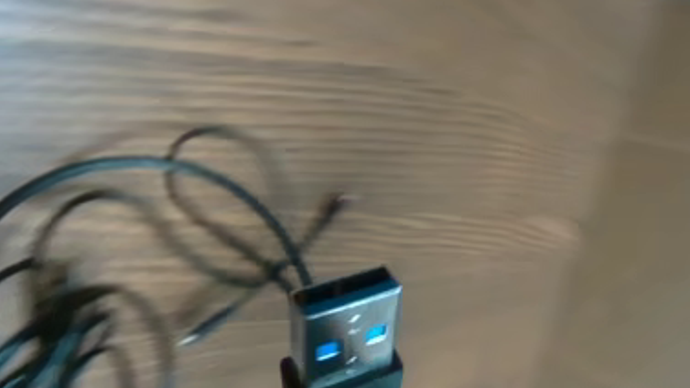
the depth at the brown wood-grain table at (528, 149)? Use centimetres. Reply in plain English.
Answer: Looks like 71.0 centimetres.
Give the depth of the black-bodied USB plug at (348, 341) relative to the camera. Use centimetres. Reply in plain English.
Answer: The black-bodied USB plug at (348, 341) sits about 8.0 centimetres away.
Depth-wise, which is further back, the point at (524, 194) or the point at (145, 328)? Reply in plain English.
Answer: The point at (524, 194), I'd say.
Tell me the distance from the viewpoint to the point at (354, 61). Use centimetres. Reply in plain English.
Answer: 44.5 centimetres, roughly.
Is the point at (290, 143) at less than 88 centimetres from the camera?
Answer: yep
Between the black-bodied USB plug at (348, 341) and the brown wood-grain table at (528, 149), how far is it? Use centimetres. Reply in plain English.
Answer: Looks like 67.0 centimetres.
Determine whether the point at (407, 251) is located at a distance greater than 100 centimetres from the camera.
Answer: nope
